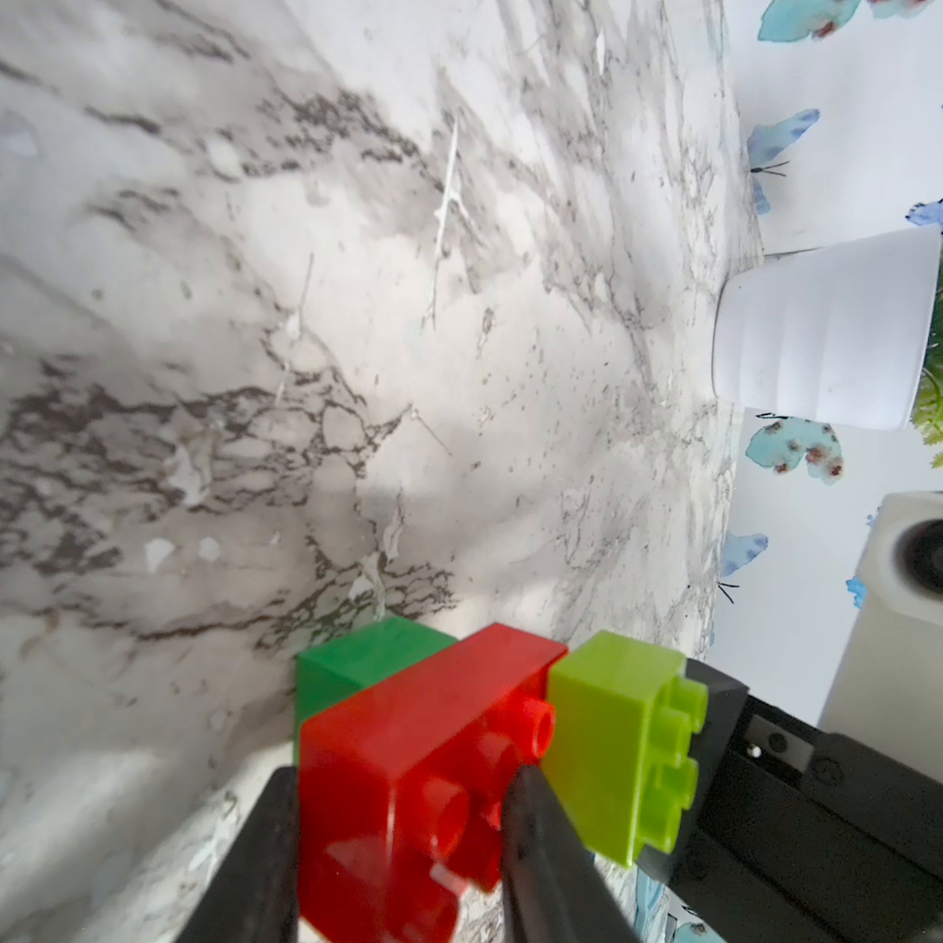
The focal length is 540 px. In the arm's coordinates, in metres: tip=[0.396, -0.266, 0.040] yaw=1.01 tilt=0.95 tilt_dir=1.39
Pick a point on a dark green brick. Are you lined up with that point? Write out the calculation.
Dark green brick: at (356, 667)
Going straight down, the gripper lands at: (291, 732)
Offset right in the picture ≈ 0.002 m
Offset up in the picture ≈ 0.017 m
Picture right, in the arm's axes = (cos(yaw), sin(yaw)) = (cos(1.01), sin(1.01)) = (0.532, 0.847)
Picture up, in the arm's axes = (-sin(yaw), cos(yaw)) = (-0.847, 0.532)
Move = offset right × picture right + offset up × picture up = 0.002 × (0.532, 0.847) + 0.017 × (-0.847, 0.532) = (-0.013, 0.011) m
Target = tip + move = (0.396, -0.266) + (-0.013, 0.011) = (0.383, -0.255) m
Length of the move = √((-0.013)² + 0.011²) = 0.017 m
Lined up (within 0.02 m)? 0.017 < 0.02, so yes
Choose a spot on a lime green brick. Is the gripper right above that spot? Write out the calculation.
Lime green brick: at (614, 744)
Going straight down, the gripper lands at: (291, 732)
Offset right in the picture ≈ 0.021 m
Offset up in the picture ≈ 0.010 m (measured in the arm's xy plane; from this camera angle, the point appears below the landing spot)
Picture right, in the arm's axes = (cos(yaw), sin(yaw)) = (cos(1.01), sin(1.01)) = (0.532, 0.847)
Picture up, in the arm's axes = (-sin(yaw), cos(yaw)) = (-0.847, 0.532)
Move = offset right × picture right + offset up × picture up = 0.021 × (0.532, 0.847) + 0.010 × (-0.847, 0.532) = (0.003, 0.023) m
Target = tip + move = (0.396, -0.266) + (0.003, 0.023) = (0.399, -0.243) m
Length of the move = √(0.003² + 0.023²) = 0.023 m
Lined up (within 0.02 m)? 0.023 ≥ 0.02, so no
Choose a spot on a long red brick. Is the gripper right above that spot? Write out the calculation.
Long red brick: at (414, 744)
Going straight down, the gripper lands at: (291, 732)
Offset right in the picture ≈ -0.012 m (measured in the arm's xy plane; from this camera angle, the point appears right of the landing spot)
Offset up in the picture ≈ 0.019 m (measured in the arm's xy plane; from this camera angle, the point appears below the landing spot)
Picture right, in the arm's axes = (cos(yaw), sin(yaw)) = (cos(1.01), sin(1.01)) = (0.532, 0.847)
Picture up, in the arm's axes = (-sin(yaw), cos(yaw)) = (-0.847, 0.532)
Move = offset right × picture right + offset up × picture up = -0.012 × (0.532, 0.847) + 0.019 × (-0.847, 0.532) = (-0.022, 0.000) m
Target = tip + move = (0.396, -0.266) + (-0.022, 0.000) = (0.374, -0.266) m
Length of the move = √((-0.022)² + 0.000²) = 0.022 m
Lined up (within 0.02 m)? 0.022 ≥ 0.02, so no
